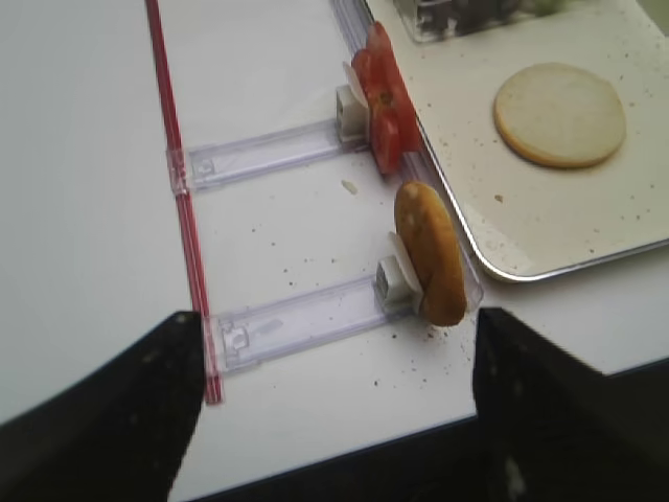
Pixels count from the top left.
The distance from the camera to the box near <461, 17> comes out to 437 mm.
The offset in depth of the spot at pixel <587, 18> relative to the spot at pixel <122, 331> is 116 mm.
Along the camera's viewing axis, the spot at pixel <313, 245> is 363 mm out.
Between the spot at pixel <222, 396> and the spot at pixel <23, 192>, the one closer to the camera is the spot at pixel <222, 396>.
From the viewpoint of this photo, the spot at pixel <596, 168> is 381 mm away.
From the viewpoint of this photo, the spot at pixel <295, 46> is 454 mm away.
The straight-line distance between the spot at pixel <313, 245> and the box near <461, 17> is 238 mm.
